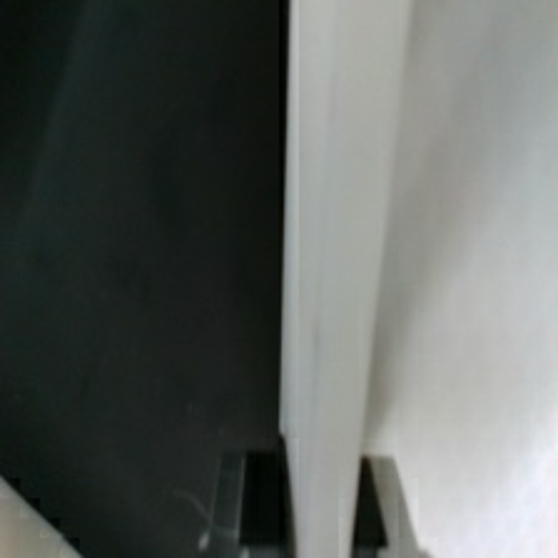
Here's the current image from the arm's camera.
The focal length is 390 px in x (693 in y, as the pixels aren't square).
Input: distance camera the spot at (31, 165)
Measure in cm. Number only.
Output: 15.7
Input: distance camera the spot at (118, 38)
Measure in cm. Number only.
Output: 15.1
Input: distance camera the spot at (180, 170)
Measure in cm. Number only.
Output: 16.0
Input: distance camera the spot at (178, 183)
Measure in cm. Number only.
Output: 16.1
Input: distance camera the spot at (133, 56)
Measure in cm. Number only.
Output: 15.2
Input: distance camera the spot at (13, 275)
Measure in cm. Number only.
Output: 16.4
